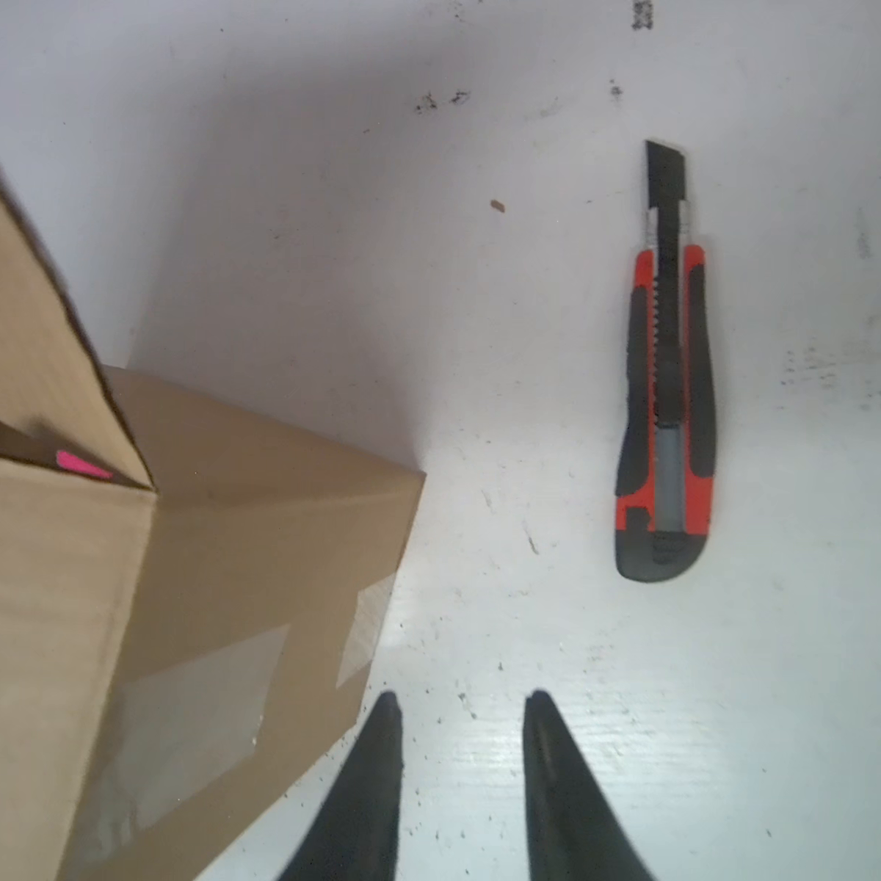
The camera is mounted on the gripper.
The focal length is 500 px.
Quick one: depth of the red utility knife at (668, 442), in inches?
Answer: Around 8.6in
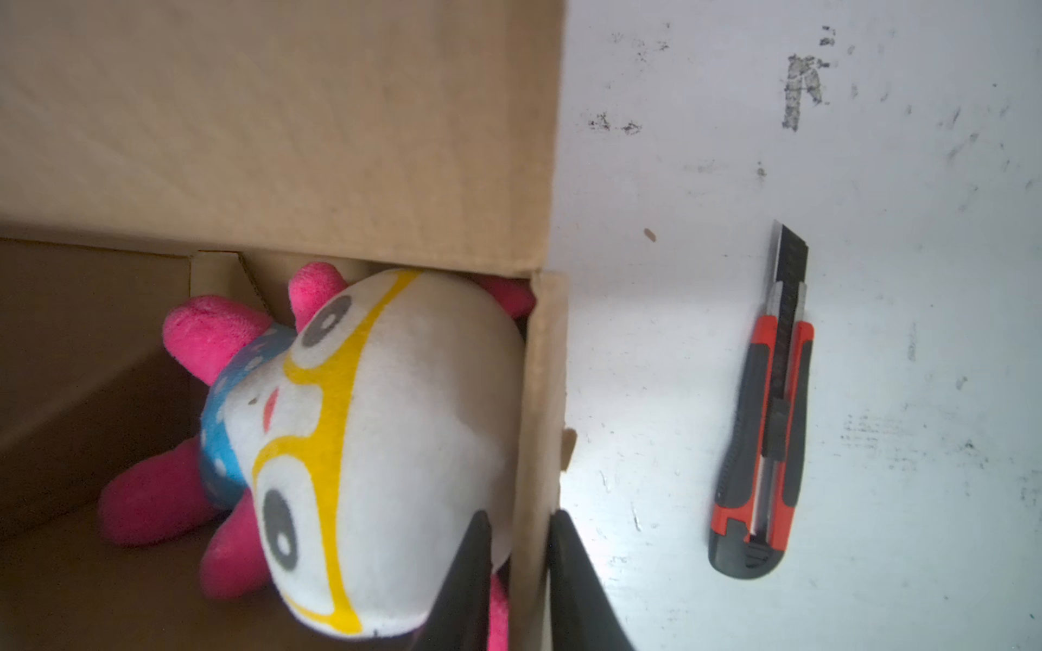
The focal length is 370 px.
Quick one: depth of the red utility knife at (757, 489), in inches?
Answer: Around 8.1in
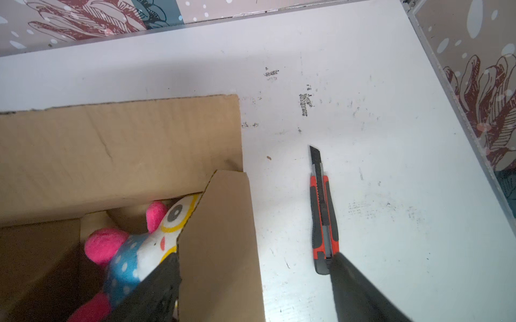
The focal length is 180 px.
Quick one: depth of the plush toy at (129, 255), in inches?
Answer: Around 7.8in
